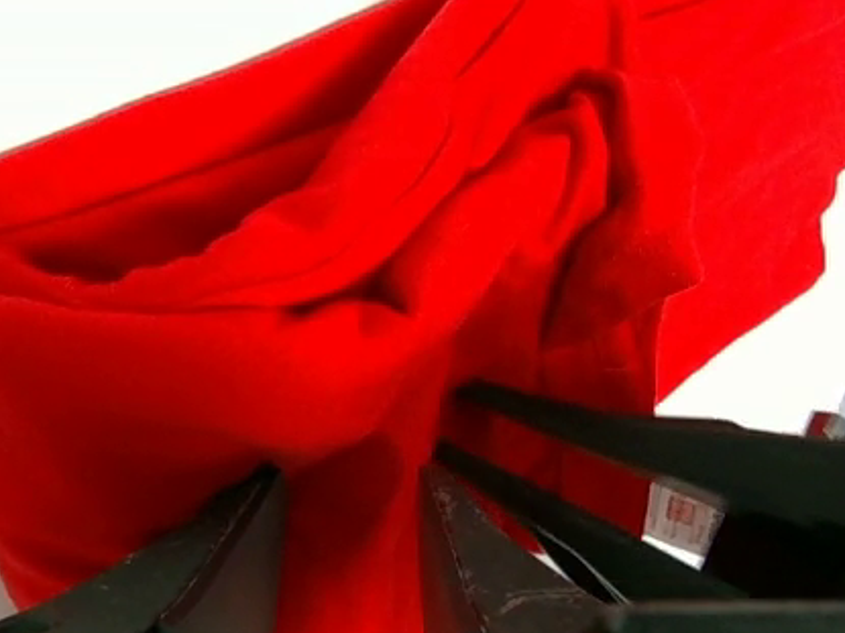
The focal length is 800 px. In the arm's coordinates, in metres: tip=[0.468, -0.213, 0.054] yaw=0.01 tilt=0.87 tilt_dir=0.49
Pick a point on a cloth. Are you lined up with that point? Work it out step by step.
Cloth: at (542, 174)
Where the gripper would land if it went straight down: (324, 471)
Offset right in the picture ≈ 0.060 m
Offset up in the picture ≈ 0.045 m
Picture right, in the arm's axes = (cos(yaw), sin(yaw)) = (cos(0.01), sin(0.01)) = (1.000, 0.010)
Picture up, in the arm's axes = (-sin(yaw), cos(yaw)) = (-0.010, 1.000)
Move = offset right × picture right + offset up × picture up = 0.060 × (1.000, 0.010) + 0.045 × (-0.010, 1.000) = (0.060, 0.046) m
Target = tip + move = (0.468, -0.213) + (0.060, 0.046) = (0.528, -0.167) m
Distance to move = √(0.060² + 0.046²) = 0.076 m
Lined up (within 0.02 m)? 0.076 ≥ 0.02, so no
